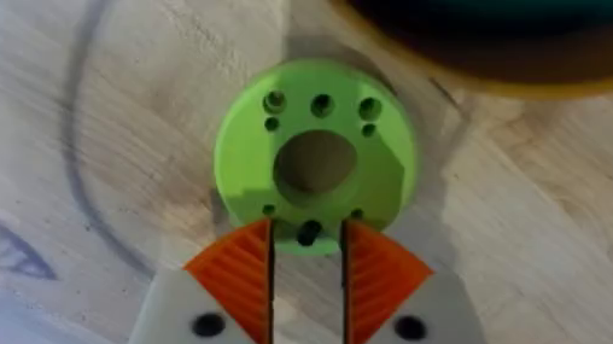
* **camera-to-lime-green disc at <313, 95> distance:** 174 mm.
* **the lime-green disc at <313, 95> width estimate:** 85 mm.
